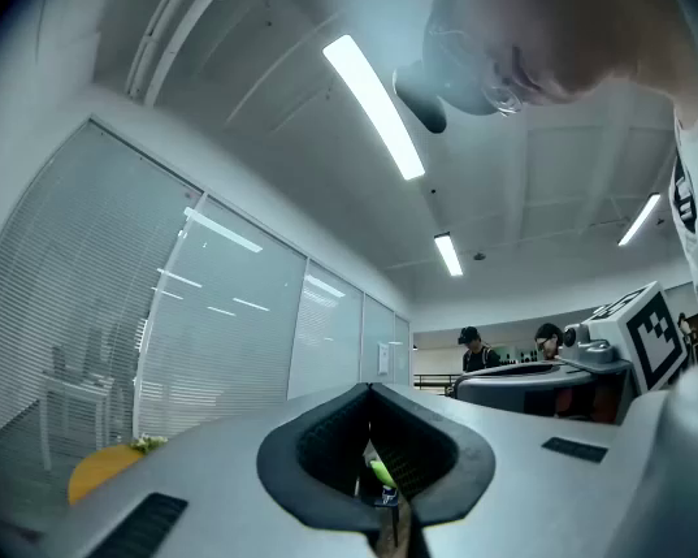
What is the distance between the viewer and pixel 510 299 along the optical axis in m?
3.42

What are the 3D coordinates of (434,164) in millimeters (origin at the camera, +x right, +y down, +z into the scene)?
(1096, -1522, 2246)

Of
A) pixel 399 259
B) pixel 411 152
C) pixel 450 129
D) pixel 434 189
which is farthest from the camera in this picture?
pixel 399 259

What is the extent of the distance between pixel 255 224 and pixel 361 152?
1.59 meters

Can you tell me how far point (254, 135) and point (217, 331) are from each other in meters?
1.85

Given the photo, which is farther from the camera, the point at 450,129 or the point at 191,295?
the point at 450,129

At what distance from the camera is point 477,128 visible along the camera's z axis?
1.66 meters

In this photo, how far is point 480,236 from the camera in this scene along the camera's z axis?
10.141 ft

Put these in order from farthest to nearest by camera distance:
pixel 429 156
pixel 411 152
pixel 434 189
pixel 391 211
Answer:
pixel 391 211, pixel 434 189, pixel 429 156, pixel 411 152

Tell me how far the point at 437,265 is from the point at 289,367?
3.50m

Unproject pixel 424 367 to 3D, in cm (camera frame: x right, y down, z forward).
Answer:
(222.6, 264.1, 525.1)

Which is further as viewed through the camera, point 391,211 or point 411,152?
point 391,211

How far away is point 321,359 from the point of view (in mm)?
1995

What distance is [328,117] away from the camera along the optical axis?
73.91 inches

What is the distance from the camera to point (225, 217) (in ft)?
4.71

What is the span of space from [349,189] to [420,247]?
1.72 m

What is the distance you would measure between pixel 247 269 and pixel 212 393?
97.1 cm

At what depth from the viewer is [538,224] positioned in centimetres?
252.3

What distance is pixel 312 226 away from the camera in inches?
88.23

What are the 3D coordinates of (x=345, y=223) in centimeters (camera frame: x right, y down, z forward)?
(-6.1, -80.5, 277.9)

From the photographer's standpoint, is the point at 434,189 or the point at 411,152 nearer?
the point at 411,152

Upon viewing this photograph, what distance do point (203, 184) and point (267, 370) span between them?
1564 millimetres

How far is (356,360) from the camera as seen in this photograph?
8.118 ft
